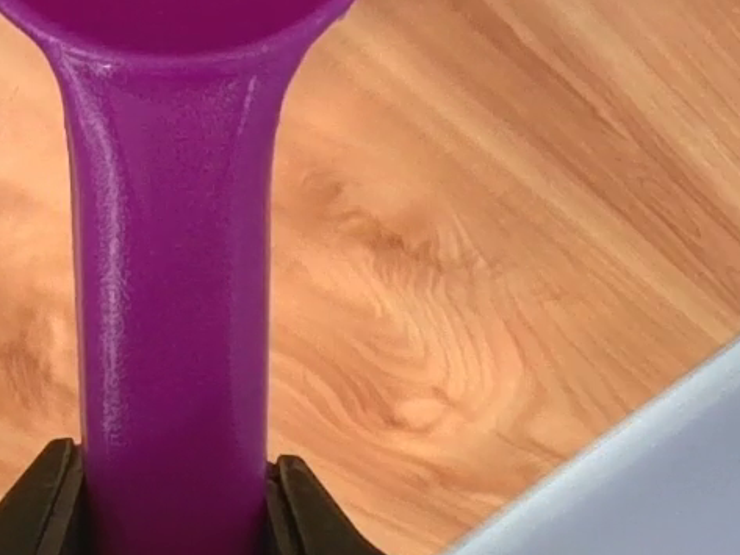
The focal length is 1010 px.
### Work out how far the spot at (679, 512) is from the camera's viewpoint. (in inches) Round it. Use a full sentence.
Looking through the camera, the spot at (679, 512) is about 14 in away.

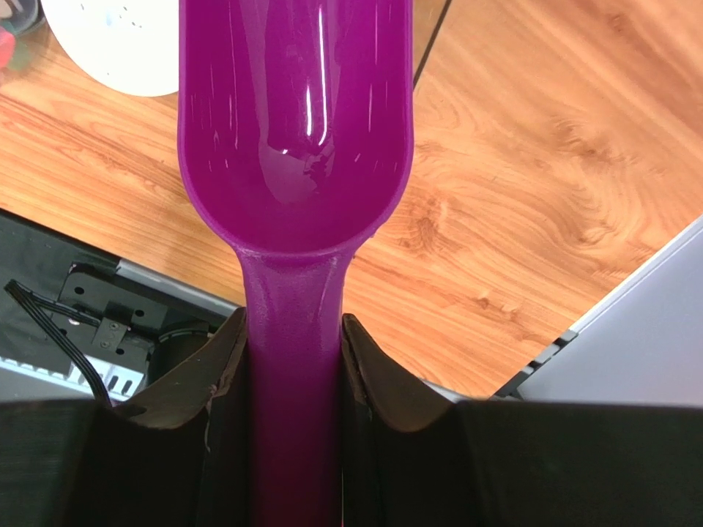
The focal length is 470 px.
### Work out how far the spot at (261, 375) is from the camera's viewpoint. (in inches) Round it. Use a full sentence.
Looking through the camera, the spot at (261, 375) is about 4 in away.

